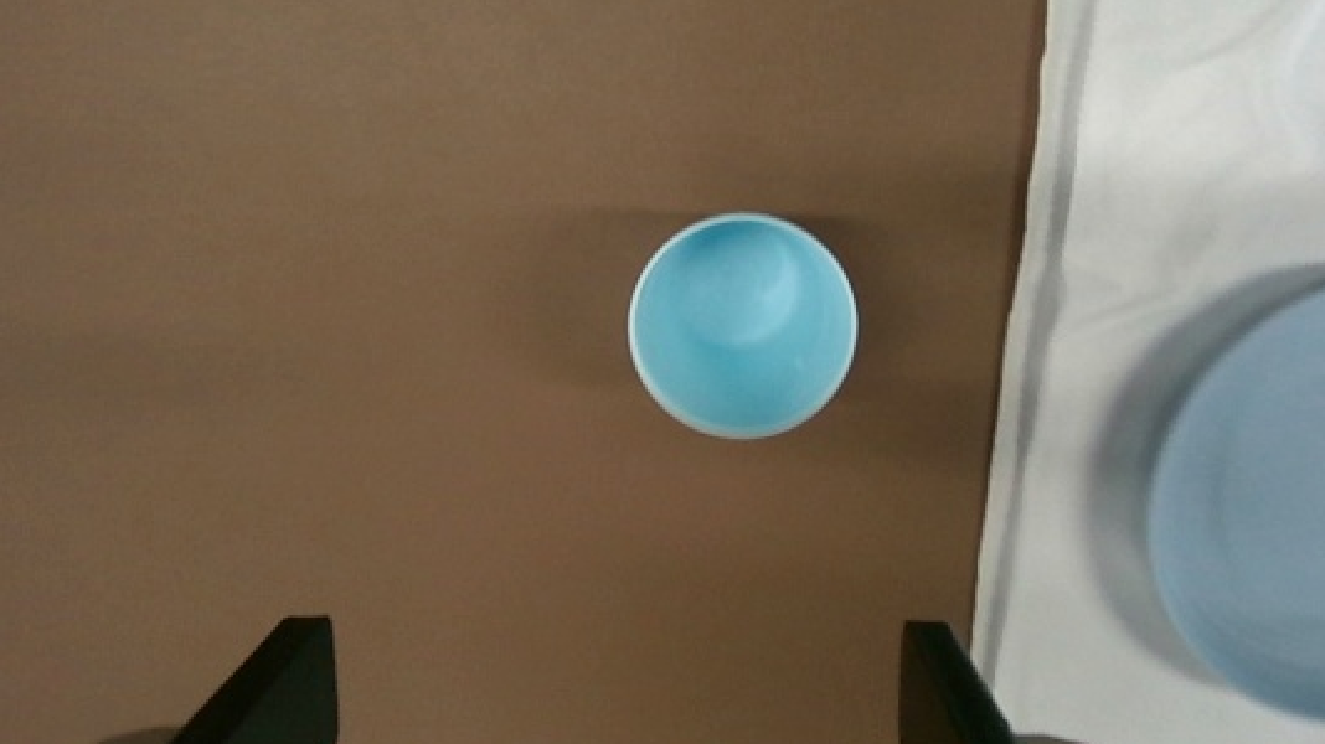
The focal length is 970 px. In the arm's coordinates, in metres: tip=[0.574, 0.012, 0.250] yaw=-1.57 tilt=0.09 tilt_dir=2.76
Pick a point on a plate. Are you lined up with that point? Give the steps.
Plate: at (1306, 489)
Where the gripper would land: (666, 400)
Offset right in the picture ≈ 0.266 m
Offset up in the picture ≈ -0.059 m
Picture right, in the arm's axes = (cos(yaw), sin(yaw)) = (cos(-1.57), sin(-1.57)) = (0.001, -1.000)
Picture up, in the arm's axes = (-sin(yaw), cos(yaw)) = (1.000, 0.001)
Move = offset right × picture right + offset up × picture up = 0.266 × (0.001, -1.000) + (-0.059) × (1.000, 0.001) = (-0.059, -0.266) m
Goal = tip + move = (0.574, 0.012) + (-0.059, -0.266) = (0.515, -0.254) m
Distance to move = √((-0.059)² + (-0.266)²) = 0.272 m
Lined up (within 0.02 m)? 0.272 ≥ 0.02, so no
